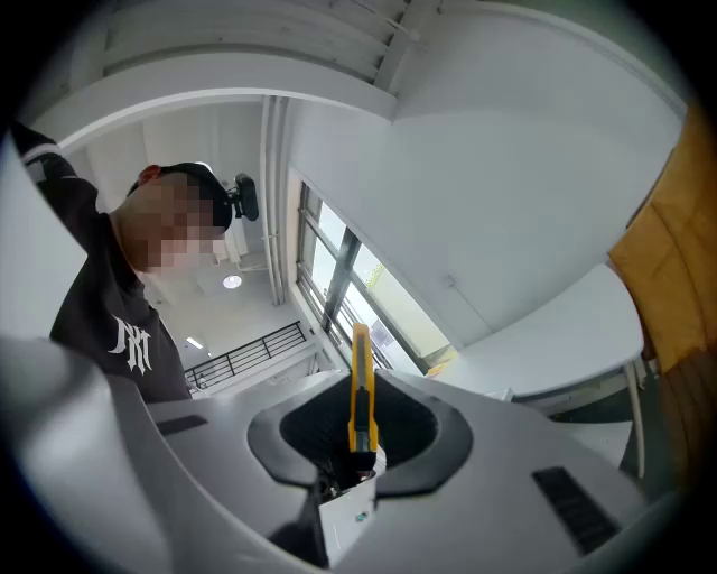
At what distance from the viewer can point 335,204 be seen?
1960mm

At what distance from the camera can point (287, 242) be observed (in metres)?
3.733

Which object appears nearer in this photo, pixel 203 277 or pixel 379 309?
pixel 379 309

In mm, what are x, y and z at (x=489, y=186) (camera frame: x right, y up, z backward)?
(762, 578, -773)

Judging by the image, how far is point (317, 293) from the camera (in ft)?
12.858

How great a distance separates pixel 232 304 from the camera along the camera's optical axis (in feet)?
14.687

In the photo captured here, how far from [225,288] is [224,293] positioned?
0.240m

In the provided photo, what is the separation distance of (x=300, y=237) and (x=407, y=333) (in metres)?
3.184

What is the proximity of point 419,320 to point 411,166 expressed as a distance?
1577mm

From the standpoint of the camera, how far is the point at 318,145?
72.33 inches

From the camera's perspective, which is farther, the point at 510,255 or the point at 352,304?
the point at 352,304

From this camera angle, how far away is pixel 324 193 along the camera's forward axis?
2.070m

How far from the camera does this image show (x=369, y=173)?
142.5 centimetres

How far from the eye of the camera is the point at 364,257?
2326 millimetres

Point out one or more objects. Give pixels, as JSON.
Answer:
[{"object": "knife", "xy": [361, 388]}]

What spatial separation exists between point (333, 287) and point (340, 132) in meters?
2.328

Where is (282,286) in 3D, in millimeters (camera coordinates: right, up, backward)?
(-2362, -66, -4887)

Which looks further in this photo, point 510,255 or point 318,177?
point 318,177
